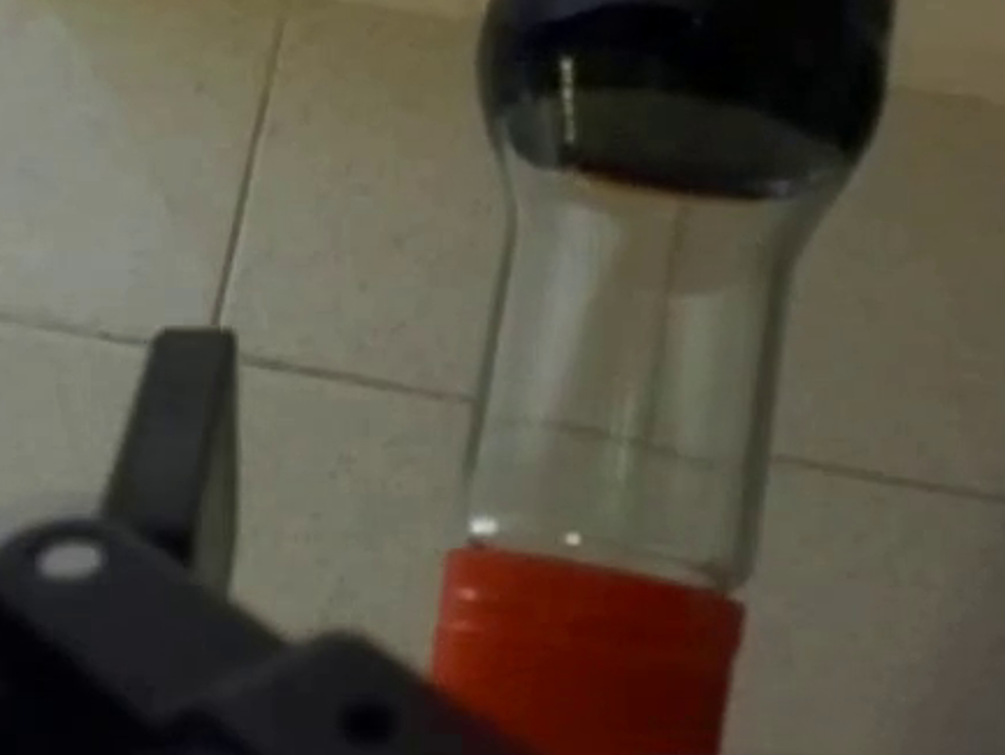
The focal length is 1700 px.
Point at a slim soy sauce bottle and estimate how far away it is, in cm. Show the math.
Location: (688, 24)
Edge pixels: (478, 37), (885, 89)
Size in pixels = √((885 - 478)² + (89 - 37)²) = 410 px
True size ≈ 4.4 cm
Distance from the camera = focal length · true size / size in pixels = 1700 · 4.4 / 410 = 18.2 cm
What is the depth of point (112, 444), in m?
0.385
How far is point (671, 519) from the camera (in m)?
0.175
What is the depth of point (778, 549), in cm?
37.8
